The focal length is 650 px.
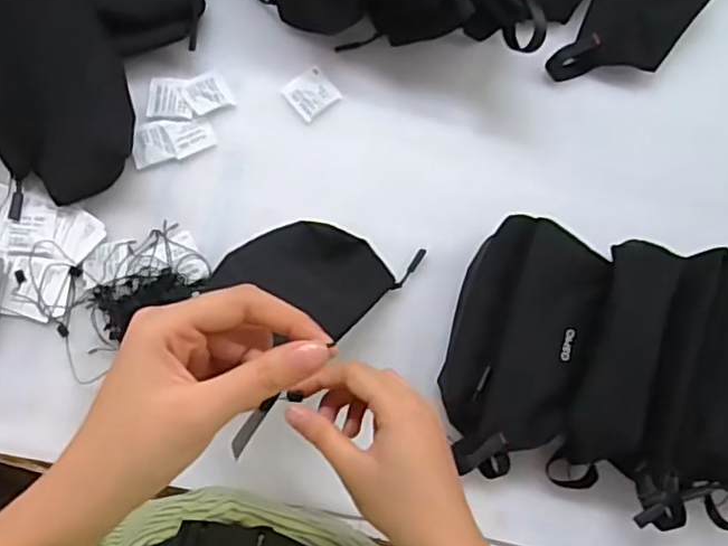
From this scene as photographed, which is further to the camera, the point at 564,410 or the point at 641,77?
the point at 641,77

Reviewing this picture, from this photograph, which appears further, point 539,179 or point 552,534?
point 539,179

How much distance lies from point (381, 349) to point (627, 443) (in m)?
0.208

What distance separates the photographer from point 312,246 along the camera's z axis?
533mm

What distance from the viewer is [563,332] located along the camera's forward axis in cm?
52.3

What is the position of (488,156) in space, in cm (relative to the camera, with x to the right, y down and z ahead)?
(11.3, -10.5, 61.0)

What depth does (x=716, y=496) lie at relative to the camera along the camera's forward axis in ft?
1.642

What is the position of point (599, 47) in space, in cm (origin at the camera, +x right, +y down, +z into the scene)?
(21.6, -20.5, 62.2)

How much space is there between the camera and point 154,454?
10.00 inches

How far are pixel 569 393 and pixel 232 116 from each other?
37.9 centimetres

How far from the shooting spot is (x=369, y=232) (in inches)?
23.22

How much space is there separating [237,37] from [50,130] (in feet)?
0.612

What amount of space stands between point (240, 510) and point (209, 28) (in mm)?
433

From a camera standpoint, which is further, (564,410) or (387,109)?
(387,109)

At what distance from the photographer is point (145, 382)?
0.259 m

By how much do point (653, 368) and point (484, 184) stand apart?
0.724 feet

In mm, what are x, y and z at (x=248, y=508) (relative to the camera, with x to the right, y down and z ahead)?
(-74, 152, 402)

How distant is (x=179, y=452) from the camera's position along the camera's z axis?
0.259m

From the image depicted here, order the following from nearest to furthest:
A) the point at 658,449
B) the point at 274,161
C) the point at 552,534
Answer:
the point at 658,449
the point at 552,534
the point at 274,161

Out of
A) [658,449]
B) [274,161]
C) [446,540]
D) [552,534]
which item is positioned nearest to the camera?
[446,540]

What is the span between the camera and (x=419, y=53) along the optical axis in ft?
2.048

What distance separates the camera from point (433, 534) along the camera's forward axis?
0.343 meters

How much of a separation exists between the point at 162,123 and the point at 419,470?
0.399m
